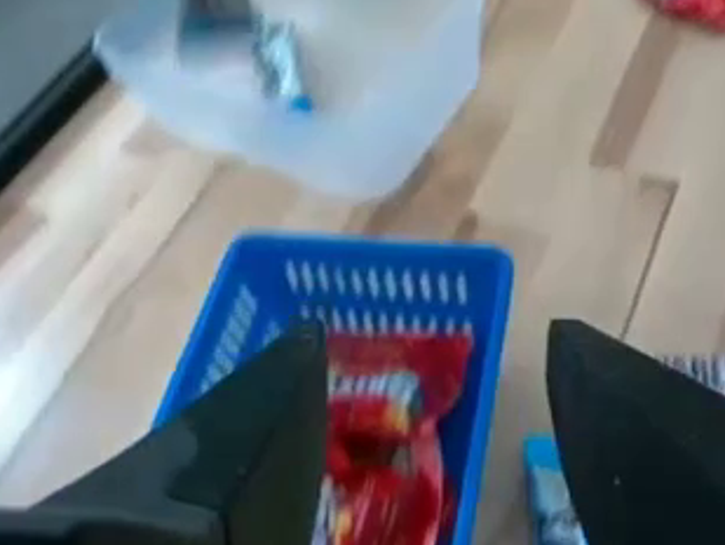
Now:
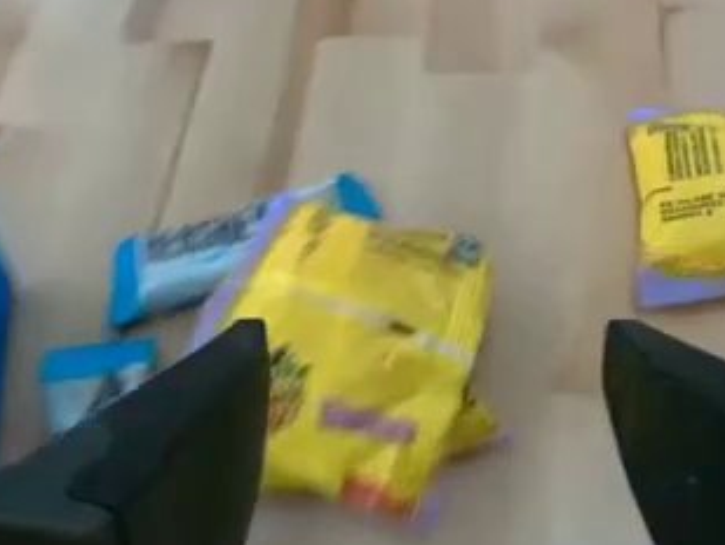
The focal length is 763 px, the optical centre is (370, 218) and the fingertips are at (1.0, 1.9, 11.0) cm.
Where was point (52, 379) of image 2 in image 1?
[533, 463]
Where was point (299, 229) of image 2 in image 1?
out of view
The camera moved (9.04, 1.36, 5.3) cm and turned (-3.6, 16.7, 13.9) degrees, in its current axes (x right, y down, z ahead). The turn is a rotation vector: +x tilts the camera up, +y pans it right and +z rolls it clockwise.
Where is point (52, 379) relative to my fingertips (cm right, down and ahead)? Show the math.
Same point in image 1: (533, 463)
Lens distortion: small
With the camera's turn undone = (533, 463) rotated by (3.6, -16.7, -13.9) degrees = (355, 387)
Disparity in x = 355 - 52 = 303 px
Pixels from centre = 355 - 370 = -15 px
Depth = (focal length * move right - pixels from centre * move ahead) / disparity = (763 * 9.04 - (-15) * 5.3) / 303 = (6897.52 - (-79.5)) / 303 = 6977.02 / 303 = 23.0 cm
Right of the camera = (x - centre x) * depth / focal length = (52 - 370) * 23.0 / 763 = -9.6 cm
Down from the camera = (y - centre y) * depth / focal length = (379 - 218) * 23.0 / 763 = 4.9 cm
From the fingertips = (right, down, depth) - fingertips = (-9.6, 4.9, 23.0) - (1.0, 1.9, 11.0) = (-10.6, 3.0, 12.0) cm
If I closed now, would that point be between the fingertips? no
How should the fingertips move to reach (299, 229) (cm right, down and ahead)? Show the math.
Same point in image 1: out of view, so can't triangulate
Depth by eye ~ 22.7 cm
Right of the camera = (x - centre x) * depth / focal length = (299 - 370) * 22.7 / 763 = -2.1 cm
Down from the camera = (y - centre y) * depth / focal length = (229 - 218) * 22.7 / 763 = 0.3 cm
From the fingertips = (right, down, depth) - fingertips = (-2.1, 0.3, 22.7) - (1.0, 1.9, 11.0) = (-3.1, -1.6, 11.7) cm
If I closed now, would that point be between the fingertips? no
